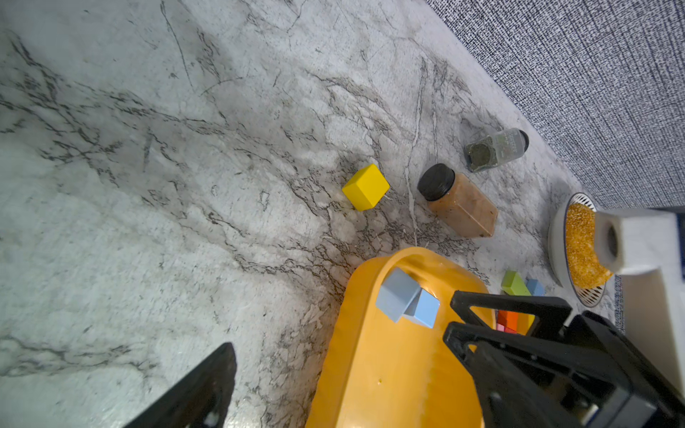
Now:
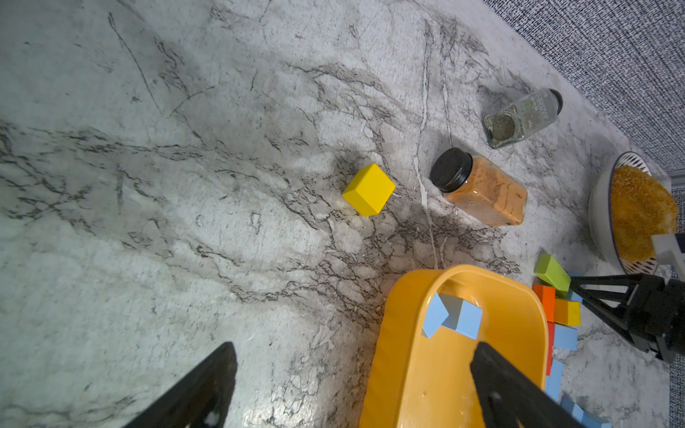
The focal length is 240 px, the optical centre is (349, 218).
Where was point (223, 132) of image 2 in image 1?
[245, 117]
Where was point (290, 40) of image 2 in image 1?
[310, 52]
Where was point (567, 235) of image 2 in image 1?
[530, 258]
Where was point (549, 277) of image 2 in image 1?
[513, 291]
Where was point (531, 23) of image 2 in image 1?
[506, 76]
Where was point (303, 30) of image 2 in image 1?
[322, 46]
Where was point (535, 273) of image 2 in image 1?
[502, 287]
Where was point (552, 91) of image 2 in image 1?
[521, 132]
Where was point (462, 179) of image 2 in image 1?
[445, 190]
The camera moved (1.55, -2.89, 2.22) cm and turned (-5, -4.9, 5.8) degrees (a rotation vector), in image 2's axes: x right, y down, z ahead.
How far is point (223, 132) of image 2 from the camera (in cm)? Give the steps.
Same point in image 1: (245, 117)
Lens distortion: small
Corrected for the turn = (245, 117) rotated by (5, 4.9, -5.8) degrees = (254, 106)
Disparity in x = 254 - 223 = 31 px
Pixels from centre = 254 - 349 = -95 px
Depth = (focal length * move right - pixels from centre * move ahead) / disparity = (240 * 1.55 - (-95) * 2.22) / 31 = (372 - (-210.9)) / 31 = 582.9 / 31 = 18.8 cm
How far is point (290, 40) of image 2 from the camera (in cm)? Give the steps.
Same point in image 1: (310, 52)
Lens distortion: small, but non-square pixels can throw off triangulation
Depth by eye ~ 20.5 cm
